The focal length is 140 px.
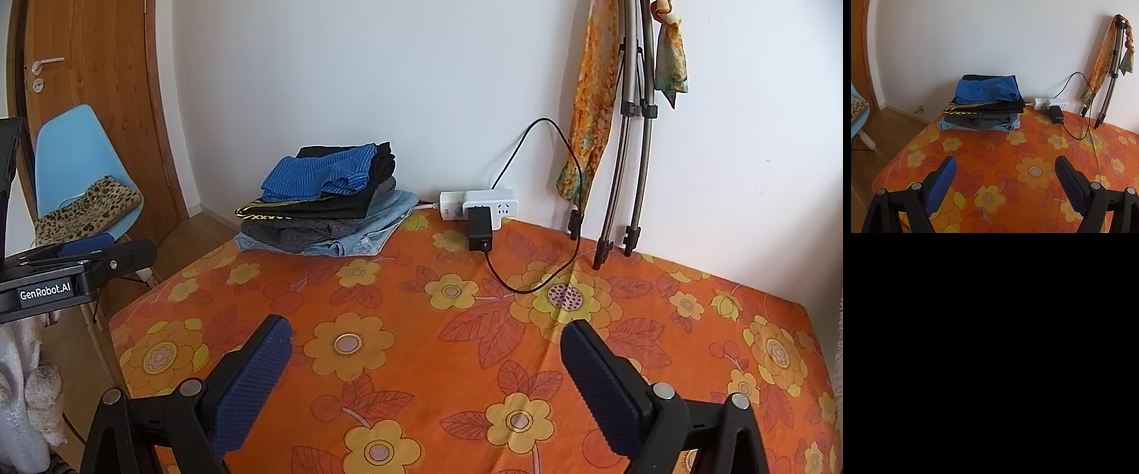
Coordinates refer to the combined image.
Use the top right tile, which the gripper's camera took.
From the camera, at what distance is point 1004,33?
53.2 cm

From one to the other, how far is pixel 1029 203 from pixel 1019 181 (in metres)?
0.066

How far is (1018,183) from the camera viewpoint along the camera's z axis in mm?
308

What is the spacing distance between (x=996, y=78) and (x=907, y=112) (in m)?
1.039

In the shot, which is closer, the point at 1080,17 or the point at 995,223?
the point at 995,223

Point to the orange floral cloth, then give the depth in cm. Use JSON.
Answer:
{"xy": [1008, 172], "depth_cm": 33.5}

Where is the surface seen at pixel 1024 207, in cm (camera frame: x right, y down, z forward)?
(6.1, 19.9, 25.1)

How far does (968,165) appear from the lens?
0.353 m

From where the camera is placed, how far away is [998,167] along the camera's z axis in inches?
13.73

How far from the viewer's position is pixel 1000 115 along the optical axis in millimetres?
407

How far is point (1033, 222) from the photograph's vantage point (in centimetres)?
21.8

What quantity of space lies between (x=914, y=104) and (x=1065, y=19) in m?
1.154

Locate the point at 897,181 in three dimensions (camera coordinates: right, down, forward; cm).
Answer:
(-27.5, 17.4, 28.4)

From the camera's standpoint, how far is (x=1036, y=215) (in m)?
0.232

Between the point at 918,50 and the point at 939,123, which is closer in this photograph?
the point at 939,123

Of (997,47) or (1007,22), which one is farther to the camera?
(997,47)

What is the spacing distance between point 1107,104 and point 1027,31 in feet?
1.594

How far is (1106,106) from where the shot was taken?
491 millimetres
